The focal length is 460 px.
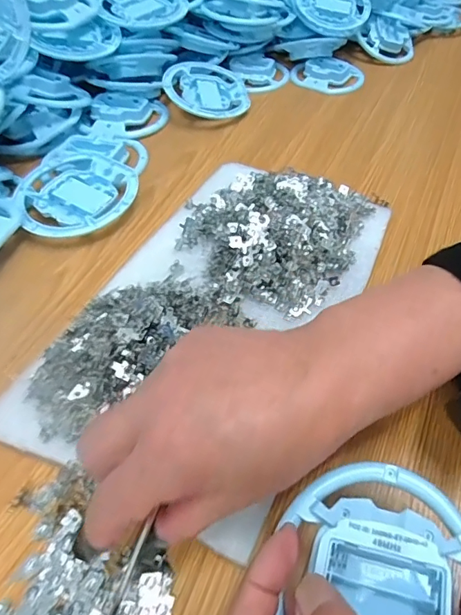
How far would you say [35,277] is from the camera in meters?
0.421

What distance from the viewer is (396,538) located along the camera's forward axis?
0.729 feet

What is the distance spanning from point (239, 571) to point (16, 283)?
0.278 metres

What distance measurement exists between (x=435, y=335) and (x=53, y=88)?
19.00 inches

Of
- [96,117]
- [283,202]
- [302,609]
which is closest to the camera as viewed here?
[302,609]

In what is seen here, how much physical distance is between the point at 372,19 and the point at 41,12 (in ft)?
1.502

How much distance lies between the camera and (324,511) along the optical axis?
244mm

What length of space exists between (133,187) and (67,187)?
2.48 inches

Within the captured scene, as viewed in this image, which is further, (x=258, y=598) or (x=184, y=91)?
(x=184, y=91)

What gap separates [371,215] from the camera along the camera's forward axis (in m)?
0.421

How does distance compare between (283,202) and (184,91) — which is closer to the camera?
(283,202)

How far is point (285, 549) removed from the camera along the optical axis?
0.229 m

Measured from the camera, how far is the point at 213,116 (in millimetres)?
534

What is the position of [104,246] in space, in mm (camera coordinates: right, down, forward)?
(-106, -61, 437)

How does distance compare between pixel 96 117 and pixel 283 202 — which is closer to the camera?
pixel 283 202

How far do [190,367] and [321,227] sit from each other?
0.667ft

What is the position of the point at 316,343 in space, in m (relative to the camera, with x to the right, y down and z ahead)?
(0.045, 0.015, 0.232)

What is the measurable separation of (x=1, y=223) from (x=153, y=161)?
0.166 metres

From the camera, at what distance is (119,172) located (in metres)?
0.462

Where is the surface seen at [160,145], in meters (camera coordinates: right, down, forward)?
(-0.077, -0.192, 0.531)

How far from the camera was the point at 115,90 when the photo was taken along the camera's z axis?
56.4 cm

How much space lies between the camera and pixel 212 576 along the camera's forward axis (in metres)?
0.276

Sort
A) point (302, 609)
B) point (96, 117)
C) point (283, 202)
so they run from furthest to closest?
point (96, 117) → point (283, 202) → point (302, 609)
